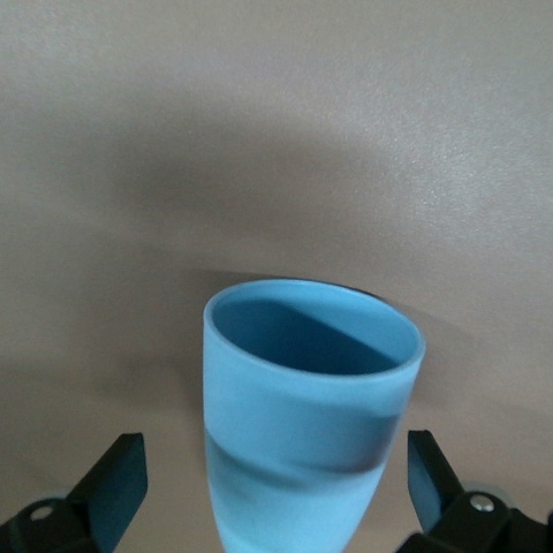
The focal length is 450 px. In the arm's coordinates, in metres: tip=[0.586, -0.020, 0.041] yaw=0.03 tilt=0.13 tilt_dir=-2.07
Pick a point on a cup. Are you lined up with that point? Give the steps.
Cup: pixel (307, 416)
Going straight down, the gripper lands at: (277, 440)
Offset right in the picture ≈ 0.012 m
Offset up in the picture ≈ 0.023 m
Picture right, in the arm's axes = (cos(yaw), sin(yaw)) = (cos(0.03), sin(0.03)) = (1.000, 0.030)
Picture up, in the arm's axes = (-sin(yaw), cos(yaw)) = (-0.030, 1.000)
Move = offset right × picture right + offset up × picture up = 0.012 × (1.000, 0.030) + 0.023 × (-0.030, 1.000) = (0.011, 0.023) m
New position = tip + move = (0.586, -0.020) + (0.011, 0.023) = (0.597, 0.003) m
Length of the move = √(0.011² + 0.023²) = 0.025 m
Lined up (within 0.02 m)? 0.025 ≥ 0.02, so no
